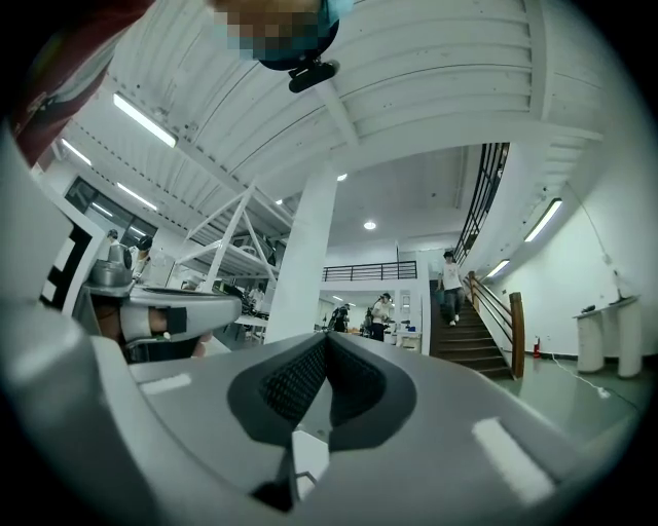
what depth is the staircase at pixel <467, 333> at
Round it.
Approximately 2.1 metres.
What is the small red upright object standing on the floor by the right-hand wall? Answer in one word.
Extinguisher
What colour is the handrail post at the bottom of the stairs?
The post is brown.
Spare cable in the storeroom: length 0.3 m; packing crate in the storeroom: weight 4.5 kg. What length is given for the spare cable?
0.3 m
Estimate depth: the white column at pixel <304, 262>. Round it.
Approximately 1.1 metres.
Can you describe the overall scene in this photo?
A fisheye view shows a large, bright indoor space with white walls, a ribbed white ceiling and strip lights, with a grey gripper in the foreground. A staircase leads to an upper level with dark railings, and a person in a light top is on the steps. More people and equipment can be seen in the background.
